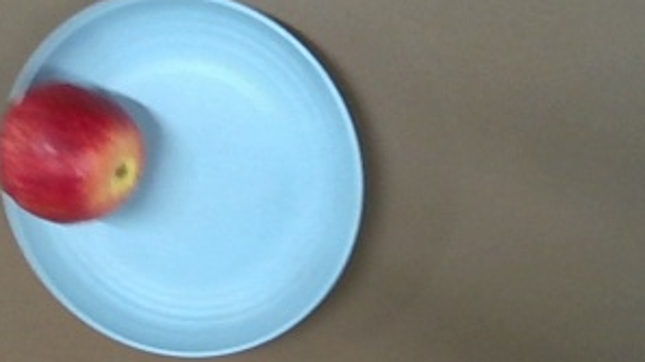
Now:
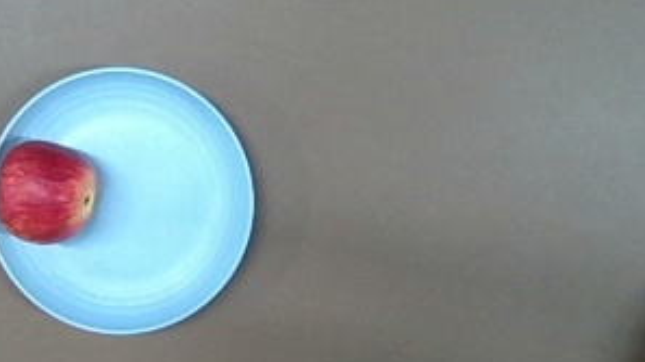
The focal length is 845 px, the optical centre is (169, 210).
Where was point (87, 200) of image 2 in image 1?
[123, 172]
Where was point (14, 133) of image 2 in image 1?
[40, 65]
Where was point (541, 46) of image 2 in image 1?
out of view
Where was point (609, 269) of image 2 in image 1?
out of view
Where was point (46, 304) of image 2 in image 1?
[65, 296]
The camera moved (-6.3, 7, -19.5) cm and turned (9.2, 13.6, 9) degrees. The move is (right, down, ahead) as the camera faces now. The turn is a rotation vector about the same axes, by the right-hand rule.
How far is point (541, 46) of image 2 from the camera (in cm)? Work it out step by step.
In image 1: out of view, so can't triangulate
Depth by eye ≈ 62.2 cm
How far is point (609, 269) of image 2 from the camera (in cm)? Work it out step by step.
In image 1: out of view, so can't triangulate
Depth by eye ≈ 64.1 cm
